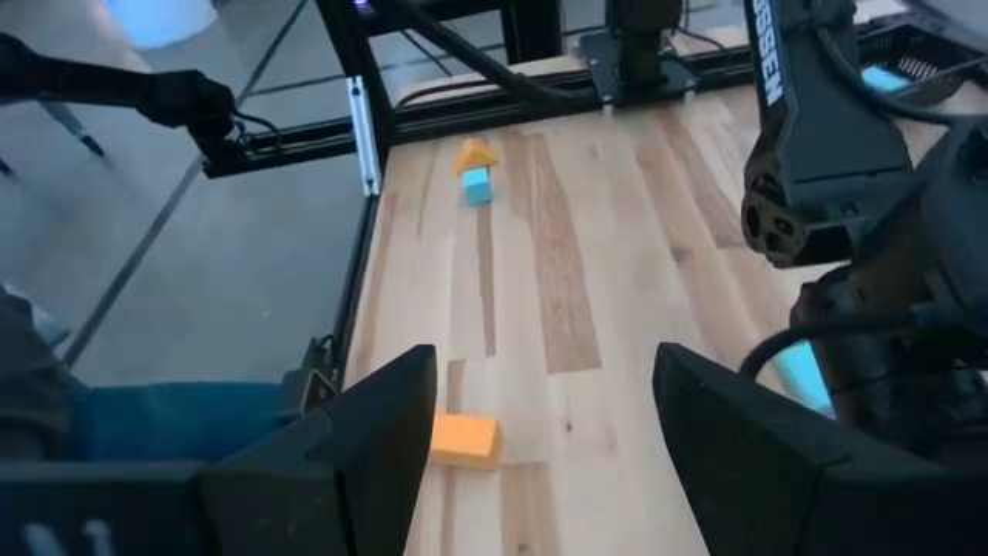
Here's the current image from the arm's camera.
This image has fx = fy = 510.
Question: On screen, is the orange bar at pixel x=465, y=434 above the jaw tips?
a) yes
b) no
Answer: b) no

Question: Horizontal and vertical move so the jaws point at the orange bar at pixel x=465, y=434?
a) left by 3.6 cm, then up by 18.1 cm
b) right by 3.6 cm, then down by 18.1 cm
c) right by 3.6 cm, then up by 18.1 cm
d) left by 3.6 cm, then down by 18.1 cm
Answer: d) left by 3.6 cm, then down by 18.1 cm

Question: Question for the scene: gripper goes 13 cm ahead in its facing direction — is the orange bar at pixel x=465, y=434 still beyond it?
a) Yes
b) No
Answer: a) Yes

